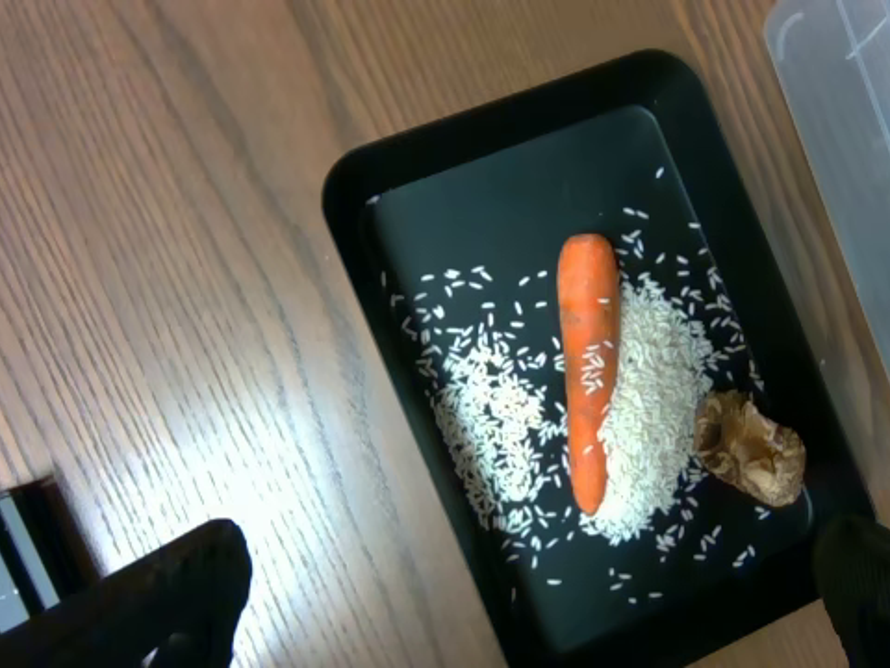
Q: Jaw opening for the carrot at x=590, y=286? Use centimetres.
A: 2.4 cm
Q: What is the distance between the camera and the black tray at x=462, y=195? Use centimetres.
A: 30.8 cm
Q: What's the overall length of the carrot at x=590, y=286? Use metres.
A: 0.138 m
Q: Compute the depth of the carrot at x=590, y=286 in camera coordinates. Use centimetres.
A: 29.0 cm
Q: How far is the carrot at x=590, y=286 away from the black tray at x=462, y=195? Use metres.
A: 0.082 m
